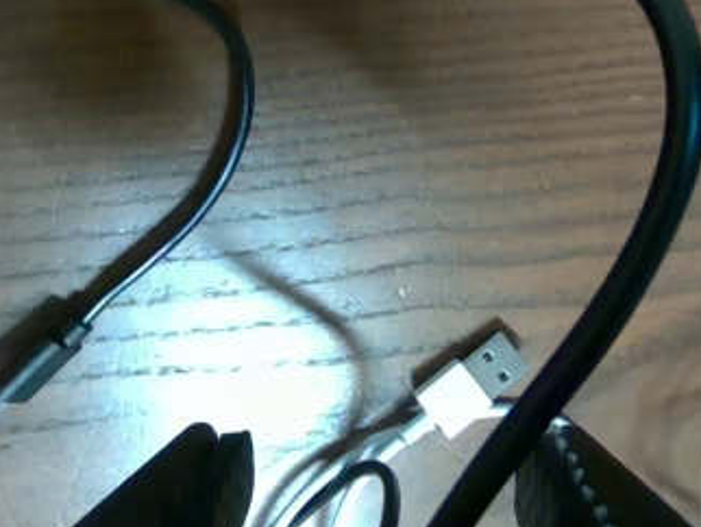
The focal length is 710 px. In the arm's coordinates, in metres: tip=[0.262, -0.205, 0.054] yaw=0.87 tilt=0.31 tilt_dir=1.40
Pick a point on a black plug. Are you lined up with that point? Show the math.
Black plug: at (40, 342)
Where the gripper would land: (302, 285)
Error right in the image ≈ -0.054 m
Error up in the image ≈ -0.007 m
Image right, in the arm's axes = (cos(yaw), sin(yaw)) = (cos(0.87), sin(0.87)) = (0.645, 0.764)
Image up, in the arm's axes = (-sin(yaw), cos(yaw)) = (-0.764, 0.645)
Move = error right × image right + error up × image up = -0.054 × (0.645, 0.764) + (-0.007) × (-0.764, 0.645) = (-0.029, -0.046) m
Goal = tip + move = (0.262, -0.205) + (-0.029, -0.046) = (0.233, -0.251) m
Distance to move = √((-0.029)² + (-0.046)²) = 0.054 m
Lined up (within 0.02 m)? 0.054 ≥ 0.02, so no
